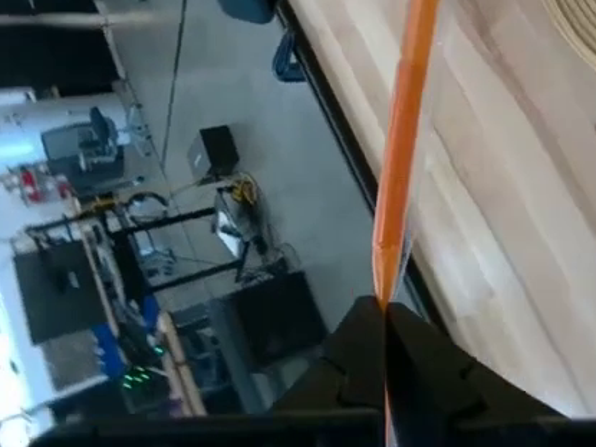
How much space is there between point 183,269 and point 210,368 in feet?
3.311

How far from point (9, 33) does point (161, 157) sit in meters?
1.799

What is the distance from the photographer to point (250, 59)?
9.236 feet

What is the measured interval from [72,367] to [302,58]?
340.6 cm

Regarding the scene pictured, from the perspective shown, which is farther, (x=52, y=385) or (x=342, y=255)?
(x=52, y=385)

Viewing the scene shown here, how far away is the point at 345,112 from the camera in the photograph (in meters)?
0.613

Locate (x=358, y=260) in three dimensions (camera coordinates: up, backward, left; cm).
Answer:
(-19.0, -233.7, -30.9)

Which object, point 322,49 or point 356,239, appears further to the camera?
point 356,239

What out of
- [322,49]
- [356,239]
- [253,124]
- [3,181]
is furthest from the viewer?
[3,181]

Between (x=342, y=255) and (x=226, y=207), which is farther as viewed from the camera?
(x=226, y=207)

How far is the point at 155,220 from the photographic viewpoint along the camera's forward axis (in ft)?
11.820

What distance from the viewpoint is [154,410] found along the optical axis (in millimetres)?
3088

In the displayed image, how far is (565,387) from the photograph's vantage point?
40.3 cm

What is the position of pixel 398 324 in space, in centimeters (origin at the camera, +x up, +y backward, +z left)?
(-2.0, -8.9, -2.0)

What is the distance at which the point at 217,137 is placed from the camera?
3.397 m

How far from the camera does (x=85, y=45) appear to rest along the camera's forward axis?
505.4 centimetres

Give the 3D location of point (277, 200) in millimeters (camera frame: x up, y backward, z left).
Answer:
(143, -2986, 119)

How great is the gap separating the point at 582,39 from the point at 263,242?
302.0cm

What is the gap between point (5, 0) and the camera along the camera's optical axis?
4.867 m

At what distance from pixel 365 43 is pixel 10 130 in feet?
15.635

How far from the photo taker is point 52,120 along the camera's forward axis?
463.6 centimetres

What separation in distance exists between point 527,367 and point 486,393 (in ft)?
1.461

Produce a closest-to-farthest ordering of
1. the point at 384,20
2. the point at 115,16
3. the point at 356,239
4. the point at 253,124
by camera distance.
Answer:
the point at 384,20
the point at 356,239
the point at 253,124
the point at 115,16
